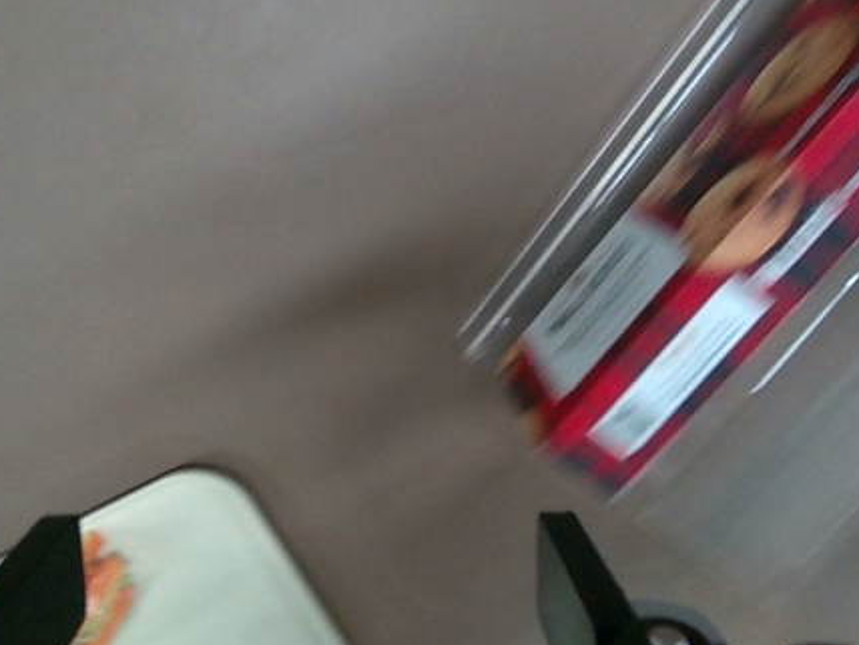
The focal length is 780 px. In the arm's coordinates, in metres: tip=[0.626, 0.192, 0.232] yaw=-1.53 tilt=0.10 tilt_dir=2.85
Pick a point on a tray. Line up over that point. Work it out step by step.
Tray: at (195, 615)
Where the gripper would land: (364, 254)
Offset right in the image: about -0.098 m
Offset up in the image: about -0.206 m
Image right, in the arm's axes = (cos(yaw), sin(yaw)) = (cos(-1.53), sin(-1.53)) = (0.041, -0.999)
Image up, in the arm's axes = (-sin(yaw), cos(yaw)) = (0.999, 0.041)
Move = offset right * image right + offset up * image up = -0.098 * (0.041, -0.999) + (-0.206) * (0.999, 0.041) = (-0.210, 0.089) m
Goal = tip + move = (0.626, 0.192) + (-0.210, 0.089) = (0.416, 0.281) m
Distance to move = sqrt((-0.210)^2 + 0.089^2) = 0.228 m
Lined up before the move (within 0.02 m)? 0.228 >= 0.02, so no
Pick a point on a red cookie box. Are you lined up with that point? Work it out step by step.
Red cookie box: at (715, 282)
Where the gripper would land: (364, 254)
Offset right in the image: about 0.129 m
Offset up in the image: about 0.015 m, after correcting for the viewing angle (in raw pixels, the point is below the landing spot)
Image right, in the arm's axes = (cos(yaw), sin(yaw)) = (cos(-1.53), sin(-1.53)) = (0.041, -0.999)
Image up, in the arm's axes = (-sin(yaw), cos(yaw)) = (0.999, 0.041)
Move = offset right * image right + offset up * image up = 0.129 * (0.041, -0.999) + 0.015 * (0.999, 0.041) = (0.020, -0.128) m
Goal = tip + move = (0.626, 0.192) + (0.020, -0.128) = (0.646, 0.064) m
Distance to move = sqrt(0.020^2 + (-0.128)^2) = 0.130 m
Lined up (within 0.02 m)? 0.130 >= 0.02, so no
